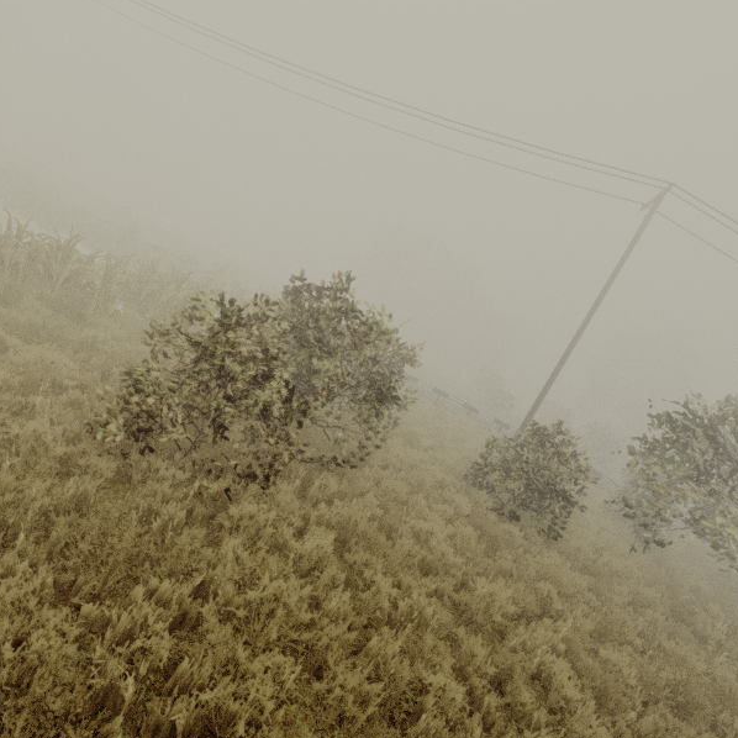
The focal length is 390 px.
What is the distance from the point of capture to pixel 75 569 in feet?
12.5

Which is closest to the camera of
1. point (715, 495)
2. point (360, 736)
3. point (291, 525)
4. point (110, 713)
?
point (110, 713)

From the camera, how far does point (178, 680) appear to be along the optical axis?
3.12 meters

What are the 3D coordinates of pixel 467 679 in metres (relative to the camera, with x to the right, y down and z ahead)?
(1.16, 3.66, 4.66)

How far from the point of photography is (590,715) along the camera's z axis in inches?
185

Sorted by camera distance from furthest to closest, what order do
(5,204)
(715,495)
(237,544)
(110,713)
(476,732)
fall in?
(5,204) → (715,495) → (237,544) → (476,732) → (110,713)

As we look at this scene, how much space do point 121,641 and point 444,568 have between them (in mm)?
4627

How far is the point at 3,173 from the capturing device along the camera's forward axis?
72.2 feet

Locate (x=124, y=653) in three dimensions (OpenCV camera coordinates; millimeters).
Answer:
(-1916, 2227, 3087)

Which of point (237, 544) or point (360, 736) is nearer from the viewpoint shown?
point (360, 736)

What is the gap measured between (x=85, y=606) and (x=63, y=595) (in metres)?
0.43

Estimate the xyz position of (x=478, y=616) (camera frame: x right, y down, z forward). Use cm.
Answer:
(153, 346, 554)

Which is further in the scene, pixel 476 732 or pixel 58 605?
pixel 476 732

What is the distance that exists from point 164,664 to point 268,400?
9.76 feet

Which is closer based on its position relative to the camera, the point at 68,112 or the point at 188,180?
the point at 68,112

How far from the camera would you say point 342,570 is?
530 cm

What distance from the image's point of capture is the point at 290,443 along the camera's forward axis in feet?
21.1

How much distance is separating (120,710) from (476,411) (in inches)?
877
